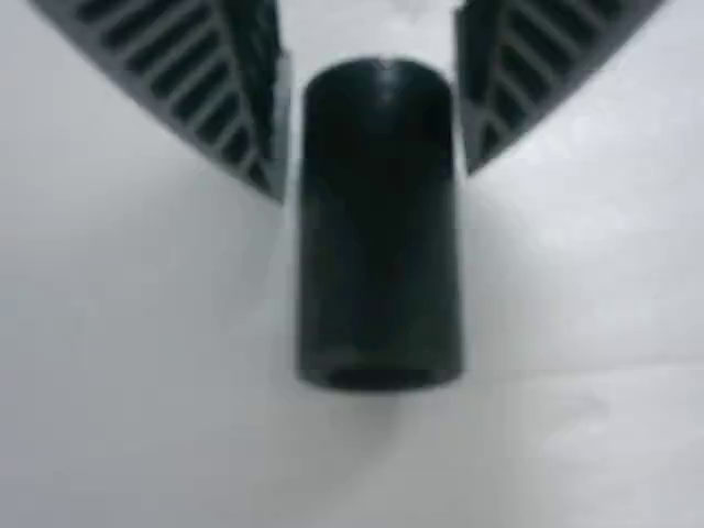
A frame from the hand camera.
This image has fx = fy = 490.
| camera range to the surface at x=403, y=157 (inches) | 4.1 |
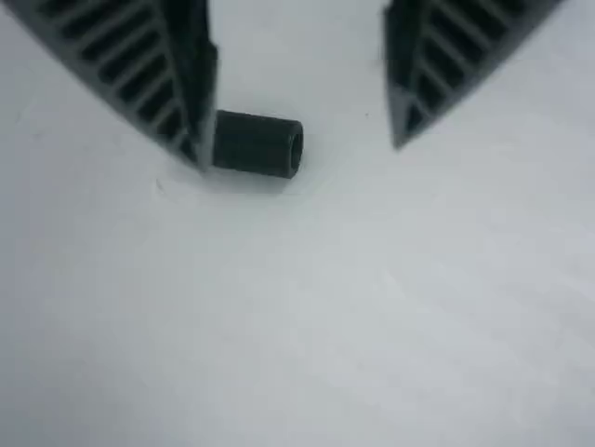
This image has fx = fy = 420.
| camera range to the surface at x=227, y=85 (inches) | 9.2 |
